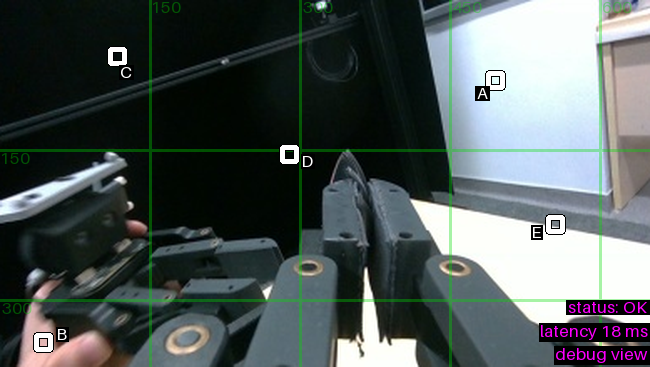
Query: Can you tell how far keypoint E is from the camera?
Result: 4.9 ft
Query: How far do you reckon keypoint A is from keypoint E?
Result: 2.2 ft
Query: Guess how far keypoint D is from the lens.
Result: 5.0 ft
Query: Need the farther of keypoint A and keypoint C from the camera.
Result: Keypoint A
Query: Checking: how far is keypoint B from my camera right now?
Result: 0.6 ft
